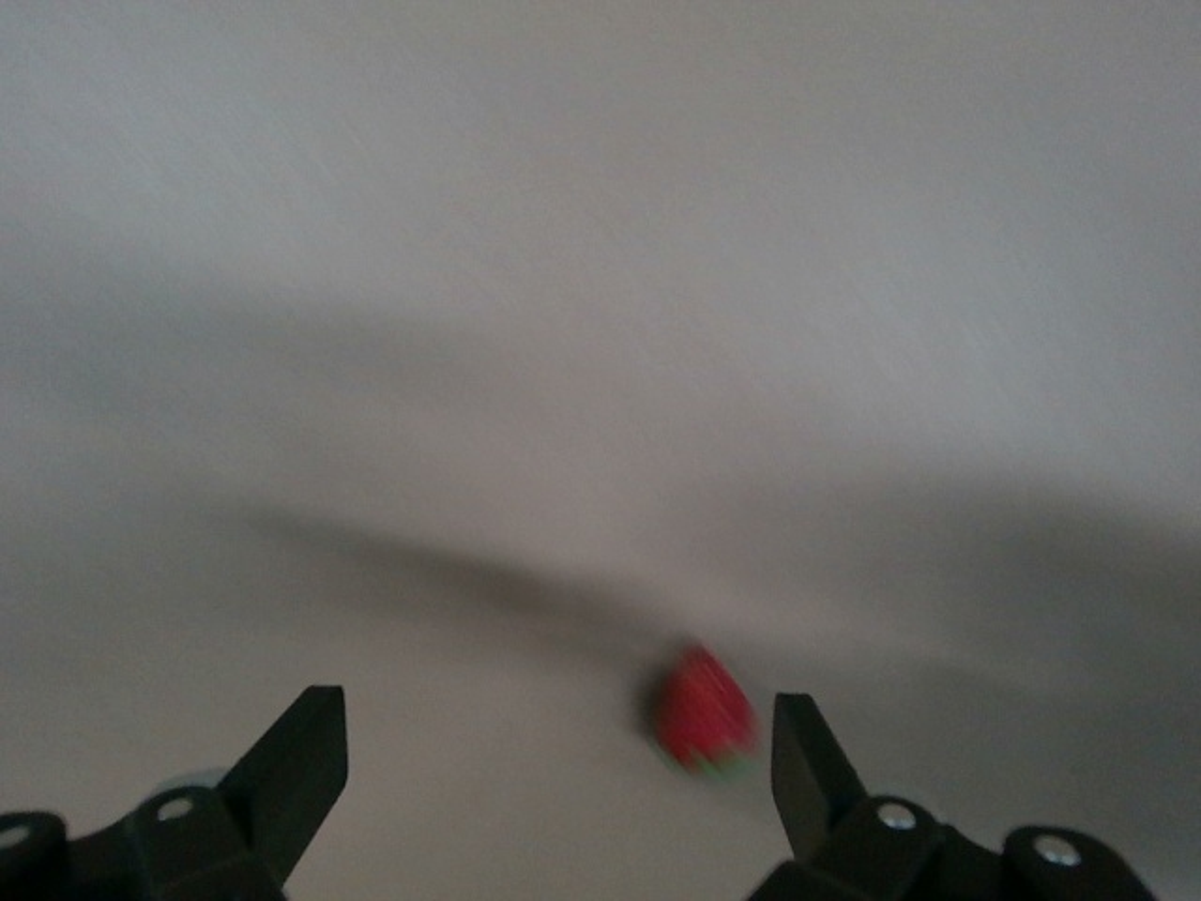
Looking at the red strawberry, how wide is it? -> 3.3cm
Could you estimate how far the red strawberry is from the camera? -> 21.4cm
